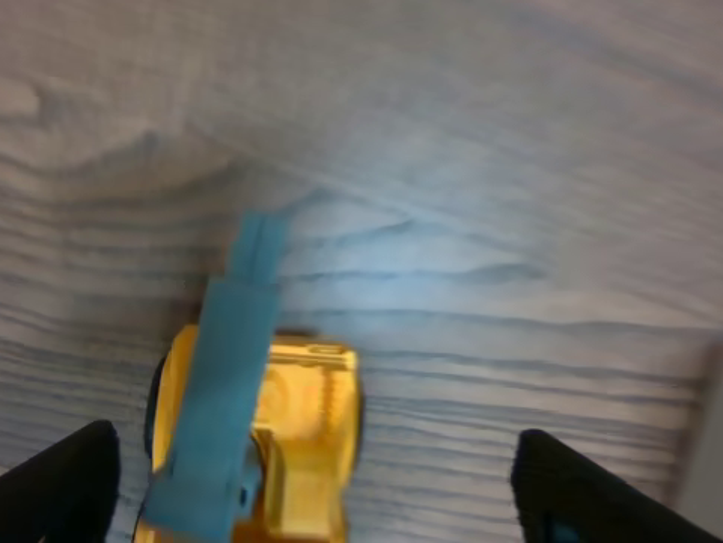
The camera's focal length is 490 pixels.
Q: distance left right from fingers to the digger near (x=286, y=438) (cm)?
A: left by 0.7 cm
Q: Forward gap along the approach axis between gripper tips and the digger near (x=286, y=438) (cm)?
A: about 1.5 cm
